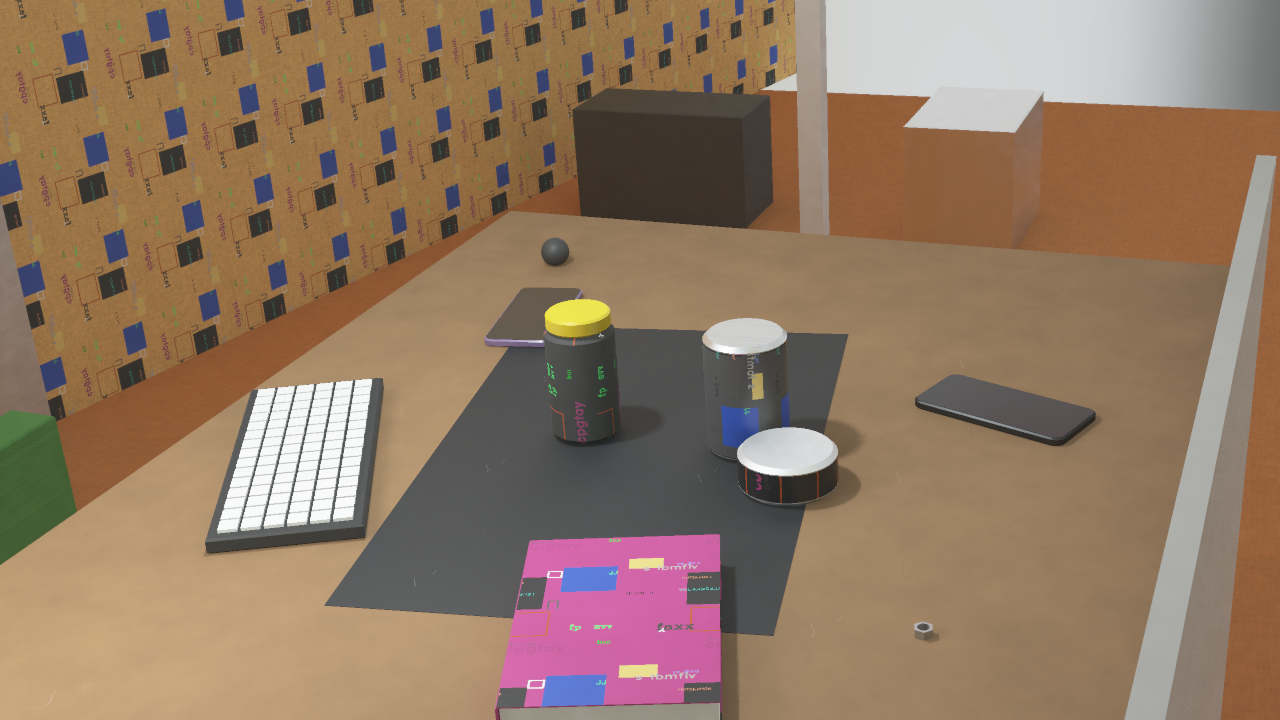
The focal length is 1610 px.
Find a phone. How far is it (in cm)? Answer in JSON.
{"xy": [528, 317], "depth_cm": 173.6}
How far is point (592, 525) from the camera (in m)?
1.328
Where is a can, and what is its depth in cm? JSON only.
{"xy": [787, 466], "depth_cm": 132.7}
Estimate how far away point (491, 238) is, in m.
2.009
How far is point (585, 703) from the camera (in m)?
1.059
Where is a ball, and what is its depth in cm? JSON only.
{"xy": [555, 251], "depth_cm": 188.3}
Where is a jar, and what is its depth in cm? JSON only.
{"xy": [582, 371], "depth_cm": 143.0}
